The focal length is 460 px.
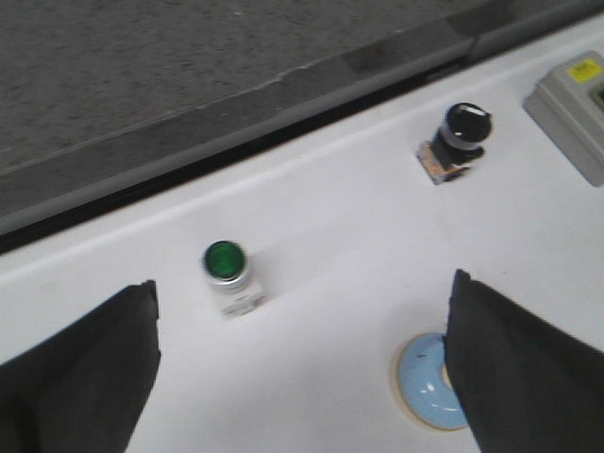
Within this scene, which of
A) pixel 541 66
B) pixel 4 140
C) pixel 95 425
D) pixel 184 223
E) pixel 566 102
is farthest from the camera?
pixel 541 66

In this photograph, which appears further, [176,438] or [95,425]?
[176,438]

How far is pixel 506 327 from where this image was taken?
85mm

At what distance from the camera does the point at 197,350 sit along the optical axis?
315 millimetres

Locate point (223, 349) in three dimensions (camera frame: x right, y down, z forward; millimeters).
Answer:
(-54, 98, 317)

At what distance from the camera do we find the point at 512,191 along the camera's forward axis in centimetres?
39.3

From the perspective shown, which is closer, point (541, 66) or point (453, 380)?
point (453, 380)

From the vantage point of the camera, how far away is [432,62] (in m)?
0.419

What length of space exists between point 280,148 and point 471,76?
20.0cm

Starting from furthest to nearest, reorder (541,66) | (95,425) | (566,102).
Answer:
(541,66) > (566,102) > (95,425)

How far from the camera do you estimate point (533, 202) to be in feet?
1.279

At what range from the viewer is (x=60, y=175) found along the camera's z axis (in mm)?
277

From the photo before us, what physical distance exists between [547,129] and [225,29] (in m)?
0.296

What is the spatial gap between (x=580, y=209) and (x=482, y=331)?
1.177 feet

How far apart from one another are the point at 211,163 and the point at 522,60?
31.9 cm

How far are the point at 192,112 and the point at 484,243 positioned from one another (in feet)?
0.800

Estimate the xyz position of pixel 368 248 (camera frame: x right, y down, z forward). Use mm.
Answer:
(51, 33, 359)

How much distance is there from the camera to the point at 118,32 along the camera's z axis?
308mm

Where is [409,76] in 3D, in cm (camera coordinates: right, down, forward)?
(9.7, -11.8, 42.5)

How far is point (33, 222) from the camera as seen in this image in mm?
333

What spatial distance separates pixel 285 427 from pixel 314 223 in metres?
0.146

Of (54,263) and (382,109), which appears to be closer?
(54,263)

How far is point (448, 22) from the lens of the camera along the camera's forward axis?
0.345m
